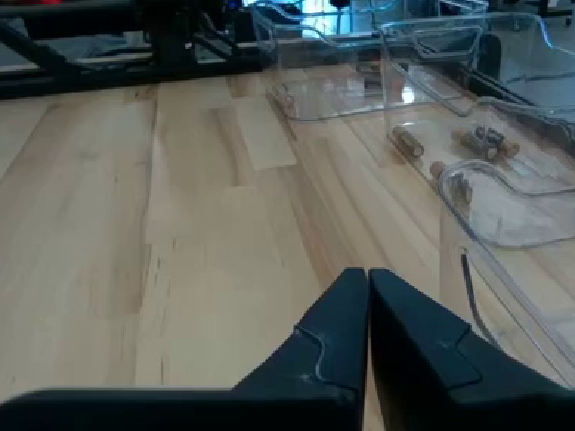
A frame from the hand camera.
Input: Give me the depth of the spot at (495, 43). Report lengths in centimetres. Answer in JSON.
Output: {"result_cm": 57.4}
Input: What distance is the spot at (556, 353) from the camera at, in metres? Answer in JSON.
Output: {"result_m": 0.249}
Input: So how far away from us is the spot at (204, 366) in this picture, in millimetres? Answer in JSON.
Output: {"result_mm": 261}
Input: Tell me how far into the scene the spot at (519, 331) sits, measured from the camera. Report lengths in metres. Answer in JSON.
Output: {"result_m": 0.263}
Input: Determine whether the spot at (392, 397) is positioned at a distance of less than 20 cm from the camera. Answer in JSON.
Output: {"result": true}
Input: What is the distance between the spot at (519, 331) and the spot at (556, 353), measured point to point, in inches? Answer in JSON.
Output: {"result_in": 0.8}
